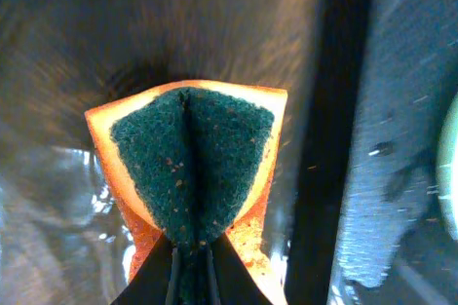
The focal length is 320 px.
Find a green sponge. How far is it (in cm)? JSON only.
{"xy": [191, 139], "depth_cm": 9.0}
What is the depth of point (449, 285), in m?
0.211
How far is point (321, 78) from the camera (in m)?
0.168
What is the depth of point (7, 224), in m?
0.161
